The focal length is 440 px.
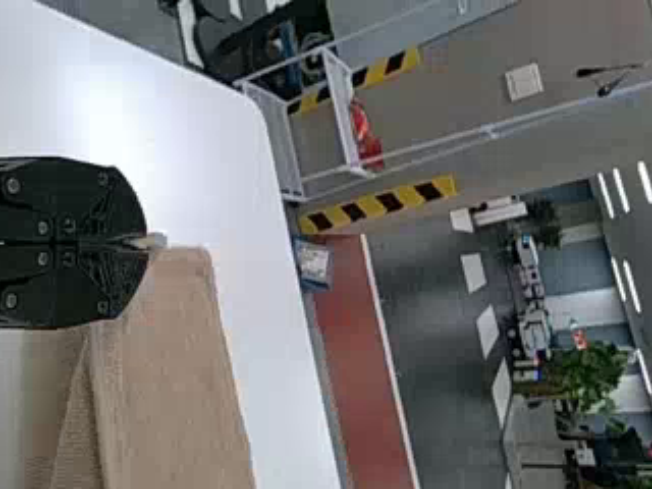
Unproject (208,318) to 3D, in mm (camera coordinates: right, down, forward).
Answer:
(-108, 69, 400)

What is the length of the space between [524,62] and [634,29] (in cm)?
36.6

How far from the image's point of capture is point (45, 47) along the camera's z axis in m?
0.326

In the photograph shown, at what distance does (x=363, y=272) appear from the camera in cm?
315.3

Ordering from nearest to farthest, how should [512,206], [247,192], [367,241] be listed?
[247,192] → [367,241] → [512,206]

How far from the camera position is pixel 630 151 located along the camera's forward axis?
6.498 ft

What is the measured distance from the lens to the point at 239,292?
0.463 metres

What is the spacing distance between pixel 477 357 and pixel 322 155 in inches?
183.47

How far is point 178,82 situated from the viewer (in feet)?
1.490

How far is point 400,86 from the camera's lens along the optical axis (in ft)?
6.870

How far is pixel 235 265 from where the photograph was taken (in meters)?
0.467

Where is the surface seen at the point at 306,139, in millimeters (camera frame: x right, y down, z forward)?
(-105, -547, 2297)

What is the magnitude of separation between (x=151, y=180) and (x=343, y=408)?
2361mm

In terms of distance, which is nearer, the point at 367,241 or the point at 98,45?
the point at 98,45

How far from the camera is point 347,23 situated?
7.214 ft

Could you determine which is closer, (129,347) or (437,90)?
(129,347)

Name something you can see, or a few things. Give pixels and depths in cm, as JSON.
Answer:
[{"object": "towel", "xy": [176, 375], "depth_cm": 35.4}]

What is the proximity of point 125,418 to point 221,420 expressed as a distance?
9.9cm
